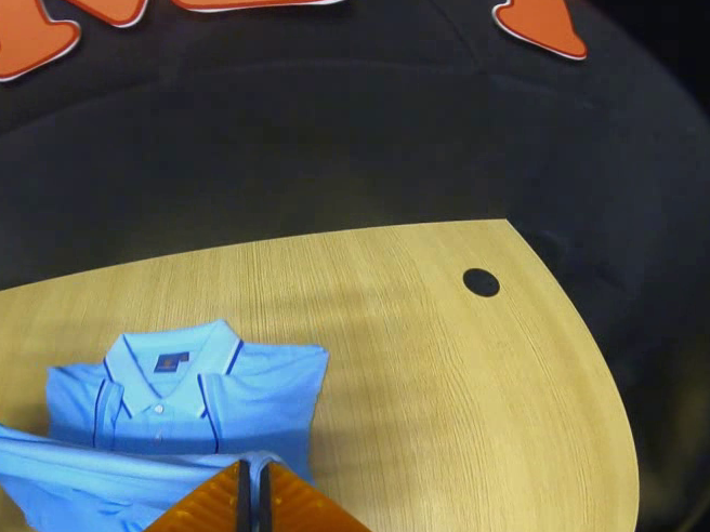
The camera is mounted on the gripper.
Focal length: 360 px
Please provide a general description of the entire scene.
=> A light blue collared shirt lies on a light wooden table, with part of its fabric raised by an orange-tipped gripper. The table has a round black spot near one corner, and the area beyond it is dark. Parts of orange shapes with pale edges are visible along the top of the view.
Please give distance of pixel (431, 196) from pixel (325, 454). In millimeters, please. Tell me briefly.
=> Somewhere around 399 millimeters.
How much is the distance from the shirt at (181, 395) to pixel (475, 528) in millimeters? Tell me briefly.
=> It's about 332 millimeters.
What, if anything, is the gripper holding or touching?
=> The gripper is grasping part of a light blue shirt.
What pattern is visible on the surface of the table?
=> A wood grain pattern.
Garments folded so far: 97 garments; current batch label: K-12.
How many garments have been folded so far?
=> 97 garments.
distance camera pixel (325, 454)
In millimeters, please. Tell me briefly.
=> Around 269 millimeters.
